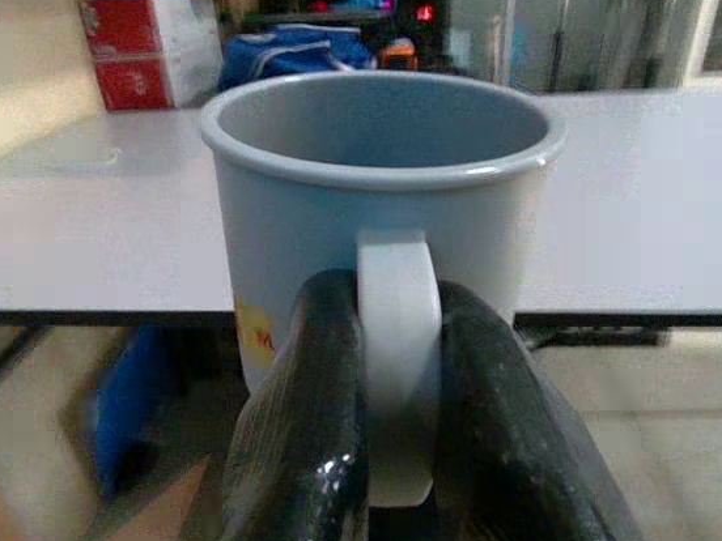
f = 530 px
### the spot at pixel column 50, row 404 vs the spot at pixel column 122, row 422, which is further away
spot at pixel column 122, row 422

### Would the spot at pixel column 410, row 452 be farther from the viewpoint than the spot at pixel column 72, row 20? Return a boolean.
False

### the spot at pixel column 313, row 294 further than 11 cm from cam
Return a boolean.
False

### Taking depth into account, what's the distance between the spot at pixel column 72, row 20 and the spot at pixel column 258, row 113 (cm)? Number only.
104.1

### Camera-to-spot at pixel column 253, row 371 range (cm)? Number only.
13.5

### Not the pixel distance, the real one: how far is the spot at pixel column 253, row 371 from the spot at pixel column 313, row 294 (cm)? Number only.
6.4

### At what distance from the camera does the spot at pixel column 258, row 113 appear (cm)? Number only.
13.0

